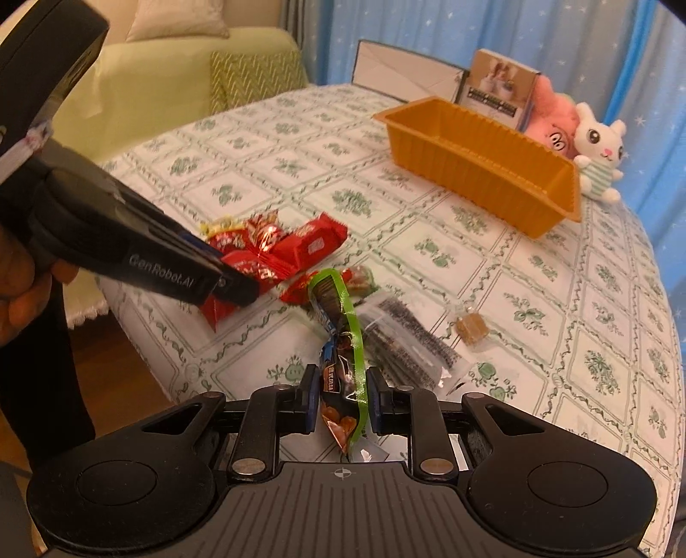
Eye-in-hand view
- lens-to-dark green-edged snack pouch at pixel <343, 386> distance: 13.2 centimeters
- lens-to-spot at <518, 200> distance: 30.3 centimeters
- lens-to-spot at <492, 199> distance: 33.0 centimeters
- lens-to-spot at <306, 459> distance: 15.7 centimeters
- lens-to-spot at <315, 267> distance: 24.8 centimeters
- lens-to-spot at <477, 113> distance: 42.3 centimeters
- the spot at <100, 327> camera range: 99.0 centimeters
